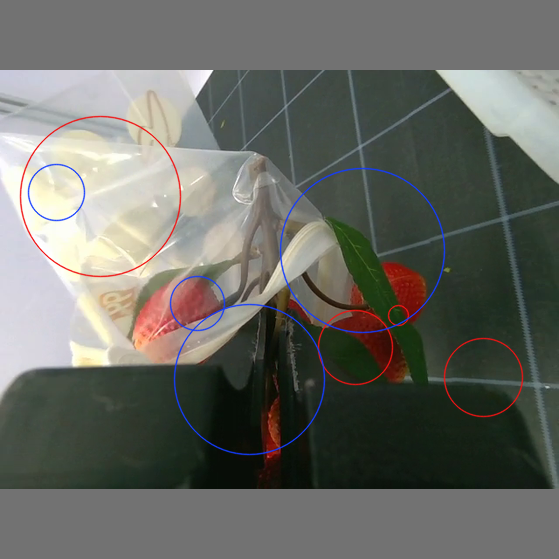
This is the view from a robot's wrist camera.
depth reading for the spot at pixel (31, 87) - 606 millimetres
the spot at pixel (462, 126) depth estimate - 247 millimetres
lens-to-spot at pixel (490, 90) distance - 135 millimetres
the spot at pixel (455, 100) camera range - 251 millimetres
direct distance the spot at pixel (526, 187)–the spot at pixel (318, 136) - 220 millimetres
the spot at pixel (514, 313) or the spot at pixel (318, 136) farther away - The spot at pixel (318, 136)
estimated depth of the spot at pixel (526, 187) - 214 millimetres
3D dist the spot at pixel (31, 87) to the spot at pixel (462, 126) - 718 millimetres
